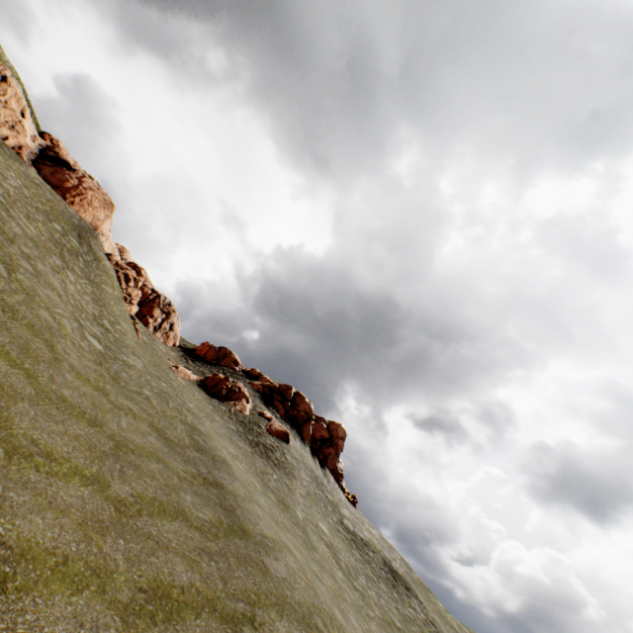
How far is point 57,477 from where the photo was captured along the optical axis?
785cm

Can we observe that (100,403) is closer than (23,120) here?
Yes

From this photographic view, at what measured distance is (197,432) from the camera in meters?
19.5

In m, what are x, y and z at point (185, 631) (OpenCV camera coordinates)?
(-2.83, 6.79, 6.82)

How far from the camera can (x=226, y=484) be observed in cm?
1545

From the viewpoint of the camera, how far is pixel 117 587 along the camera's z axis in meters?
6.55

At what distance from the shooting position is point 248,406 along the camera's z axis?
3581 centimetres

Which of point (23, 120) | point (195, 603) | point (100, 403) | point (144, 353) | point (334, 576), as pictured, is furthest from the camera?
point (23, 120)

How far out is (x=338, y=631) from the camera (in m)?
11.0

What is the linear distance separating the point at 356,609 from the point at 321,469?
1155 inches

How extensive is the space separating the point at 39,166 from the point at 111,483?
43.3m

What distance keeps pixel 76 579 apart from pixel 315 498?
24979mm

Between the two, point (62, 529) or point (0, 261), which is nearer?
point (62, 529)

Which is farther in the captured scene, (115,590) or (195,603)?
(195,603)

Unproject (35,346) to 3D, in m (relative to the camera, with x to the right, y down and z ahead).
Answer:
(-10.38, 1.11, 11.68)

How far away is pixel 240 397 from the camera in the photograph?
36000 mm

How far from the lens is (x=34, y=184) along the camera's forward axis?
28375 millimetres

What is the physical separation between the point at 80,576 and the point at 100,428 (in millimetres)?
6180

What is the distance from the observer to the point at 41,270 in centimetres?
1738

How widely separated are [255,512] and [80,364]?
34.4ft

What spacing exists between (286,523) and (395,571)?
50.9 feet

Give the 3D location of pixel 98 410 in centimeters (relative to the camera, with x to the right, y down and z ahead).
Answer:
(-845, 366, 1226)

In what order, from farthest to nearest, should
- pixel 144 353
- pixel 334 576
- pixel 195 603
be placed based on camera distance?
pixel 144 353, pixel 334 576, pixel 195 603
